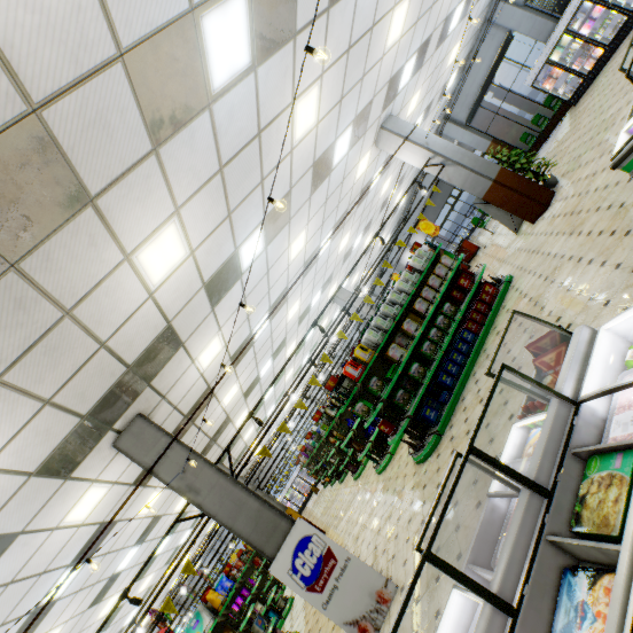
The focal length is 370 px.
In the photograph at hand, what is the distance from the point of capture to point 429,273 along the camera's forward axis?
9526mm

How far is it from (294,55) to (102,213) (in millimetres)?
3516

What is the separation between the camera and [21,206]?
9.78ft

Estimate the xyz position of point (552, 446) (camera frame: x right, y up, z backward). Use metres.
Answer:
(1.37, -0.76, -2.11)

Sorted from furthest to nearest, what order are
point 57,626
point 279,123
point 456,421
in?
point 57,626
point 456,421
point 279,123

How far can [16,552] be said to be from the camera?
5289mm

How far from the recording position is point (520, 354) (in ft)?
19.1

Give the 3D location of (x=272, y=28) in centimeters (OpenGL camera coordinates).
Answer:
(-53, 345, -459)

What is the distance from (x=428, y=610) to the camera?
3.98 meters

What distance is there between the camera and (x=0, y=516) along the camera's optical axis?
15.0ft

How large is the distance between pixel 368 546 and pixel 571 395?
6755 mm

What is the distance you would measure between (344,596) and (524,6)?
2077cm

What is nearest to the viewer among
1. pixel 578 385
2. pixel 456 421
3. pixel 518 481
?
pixel 518 481

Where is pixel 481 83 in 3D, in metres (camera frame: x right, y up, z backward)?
(7.75, 10.94, -17.95)

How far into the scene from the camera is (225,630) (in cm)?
824

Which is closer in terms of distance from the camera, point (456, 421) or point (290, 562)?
point (290, 562)

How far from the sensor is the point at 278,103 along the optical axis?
18.1 feet

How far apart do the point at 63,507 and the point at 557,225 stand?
1083 cm

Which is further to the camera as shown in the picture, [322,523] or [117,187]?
[322,523]

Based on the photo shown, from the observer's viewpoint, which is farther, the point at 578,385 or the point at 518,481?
the point at 578,385

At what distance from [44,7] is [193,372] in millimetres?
6187

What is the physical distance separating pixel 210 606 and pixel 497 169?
13.6 metres

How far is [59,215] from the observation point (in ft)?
10.8
